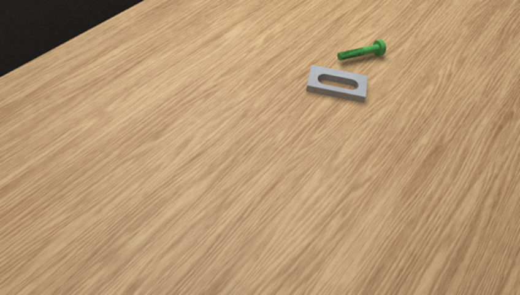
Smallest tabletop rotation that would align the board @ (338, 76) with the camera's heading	82°
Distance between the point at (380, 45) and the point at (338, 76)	90 millimeters
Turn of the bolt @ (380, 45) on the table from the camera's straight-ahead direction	64°
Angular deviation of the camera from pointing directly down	38°
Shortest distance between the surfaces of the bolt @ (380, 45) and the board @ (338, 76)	23 millimeters
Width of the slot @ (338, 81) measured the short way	21 millimeters
